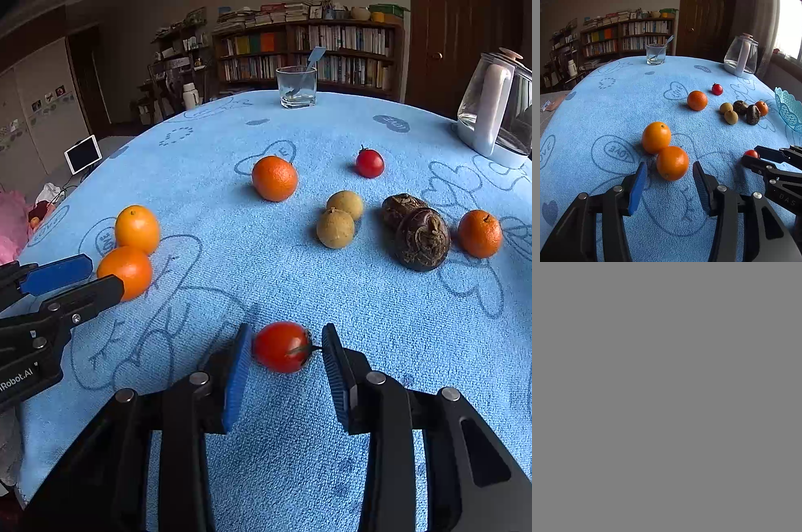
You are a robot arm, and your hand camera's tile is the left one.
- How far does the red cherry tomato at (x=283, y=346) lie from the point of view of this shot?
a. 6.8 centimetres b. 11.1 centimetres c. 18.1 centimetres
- b. 11.1 centimetres
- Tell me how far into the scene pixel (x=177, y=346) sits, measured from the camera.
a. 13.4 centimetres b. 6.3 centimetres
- a. 13.4 centimetres
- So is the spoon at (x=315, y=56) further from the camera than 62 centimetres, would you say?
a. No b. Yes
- a. No
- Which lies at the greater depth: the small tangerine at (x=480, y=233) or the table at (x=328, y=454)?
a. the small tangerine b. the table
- a. the small tangerine
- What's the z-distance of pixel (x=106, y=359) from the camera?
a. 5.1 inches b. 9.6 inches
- a. 5.1 inches
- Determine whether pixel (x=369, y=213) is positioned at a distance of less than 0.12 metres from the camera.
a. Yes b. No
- b. No
